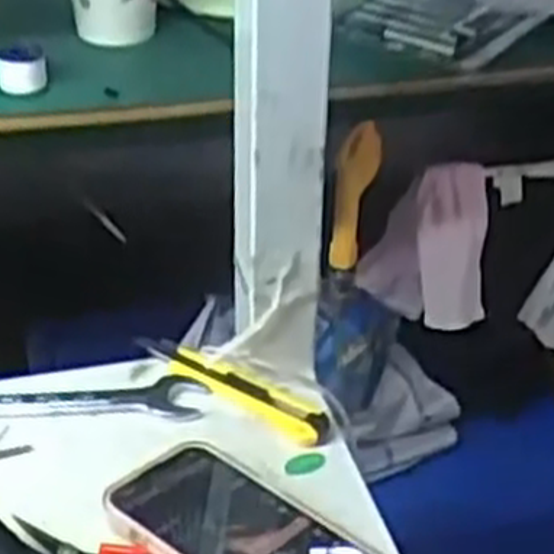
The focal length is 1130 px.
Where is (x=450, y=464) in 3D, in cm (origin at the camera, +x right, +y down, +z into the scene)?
(17.6, 19.0, 113.5)

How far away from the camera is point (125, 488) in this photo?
0.573 meters

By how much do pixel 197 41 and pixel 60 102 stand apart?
0.338 feet

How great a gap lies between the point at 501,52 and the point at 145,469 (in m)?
0.349

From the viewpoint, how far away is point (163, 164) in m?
0.985

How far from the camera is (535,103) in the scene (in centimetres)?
83.1

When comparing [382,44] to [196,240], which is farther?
[196,240]

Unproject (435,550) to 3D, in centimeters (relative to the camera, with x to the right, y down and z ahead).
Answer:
(16.3, 28.1, 114.4)

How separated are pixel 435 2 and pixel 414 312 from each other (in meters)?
0.399

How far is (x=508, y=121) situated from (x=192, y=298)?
55.7 centimetres

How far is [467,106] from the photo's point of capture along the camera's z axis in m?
0.791

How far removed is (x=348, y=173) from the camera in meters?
0.923

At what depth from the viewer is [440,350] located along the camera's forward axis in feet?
3.767

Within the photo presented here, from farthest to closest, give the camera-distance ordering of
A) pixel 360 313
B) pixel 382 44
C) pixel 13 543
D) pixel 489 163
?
pixel 360 313 → pixel 489 163 → pixel 382 44 → pixel 13 543

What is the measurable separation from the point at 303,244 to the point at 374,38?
0.183m

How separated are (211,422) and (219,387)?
0.100ft

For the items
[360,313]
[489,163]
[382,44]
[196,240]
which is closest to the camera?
[382,44]

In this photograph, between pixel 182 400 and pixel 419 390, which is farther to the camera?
pixel 419 390

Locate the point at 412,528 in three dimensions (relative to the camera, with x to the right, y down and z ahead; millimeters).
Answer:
(136, 252, 1118)

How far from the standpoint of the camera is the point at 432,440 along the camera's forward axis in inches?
44.69

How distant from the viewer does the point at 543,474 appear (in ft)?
3.783

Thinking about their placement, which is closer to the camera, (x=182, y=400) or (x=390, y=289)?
(x=182, y=400)

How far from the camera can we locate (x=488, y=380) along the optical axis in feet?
3.860
